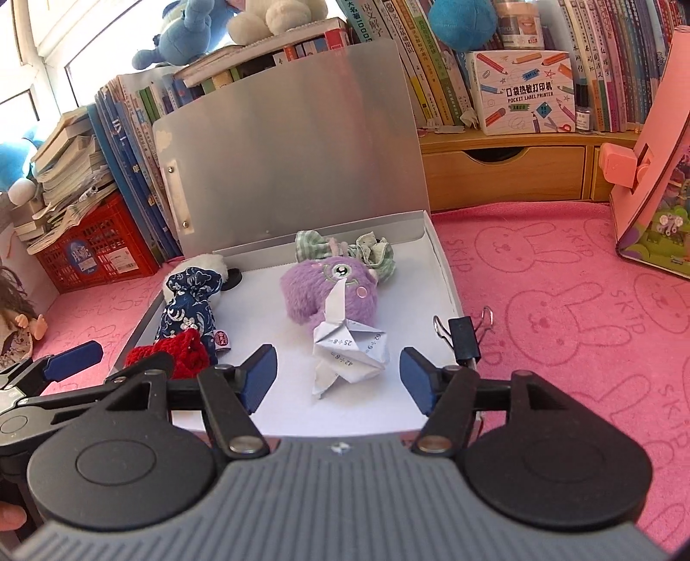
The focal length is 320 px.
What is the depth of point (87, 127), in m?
0.319
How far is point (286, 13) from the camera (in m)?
0.274
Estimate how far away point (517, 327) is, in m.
0.216
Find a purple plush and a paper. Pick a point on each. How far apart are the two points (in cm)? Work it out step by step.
Purple plush: at (307, 283), depth ≈ 24.6 cm
Paper: at (350, 349), depth ≈ 19.4 cm
Gap across the image ≈ 5.1 cm
Depth gap = 24.6 - 19.4 = 5.2 cm
Distance = sqrt(gap across the image^2 + depth gap^2) = sqrt(5.1^2 + 5.2^2) = 7.3 cm
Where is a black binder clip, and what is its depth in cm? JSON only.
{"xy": [463, 338], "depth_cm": 18.1}
